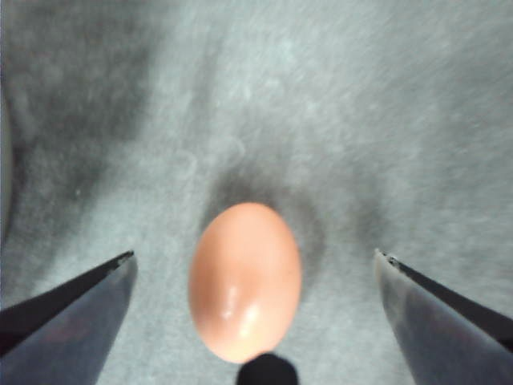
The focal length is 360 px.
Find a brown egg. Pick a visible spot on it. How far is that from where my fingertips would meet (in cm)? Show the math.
Where the fingertips would meet: pixel (262, 261), depth ~ 13.4 cm
Brown egg: pixel (244, 278), depth ~ 12.7 cm
Forward = object depth - fingertip depth = 12.7 - 13.4 = -0.7 cm
Right of the fingertips ~ -0.6 cm
Down from the fingertips ~ 0.5 cm
Straight-line distance = sqrt(forward**2 + right**2 + down**2) = sqrt((-0.7)**2 + (-0.6)**2 + 0.5**2) = 1.0 cm
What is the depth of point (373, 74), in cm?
16.9
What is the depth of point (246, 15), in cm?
18.1
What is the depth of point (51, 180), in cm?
17.9
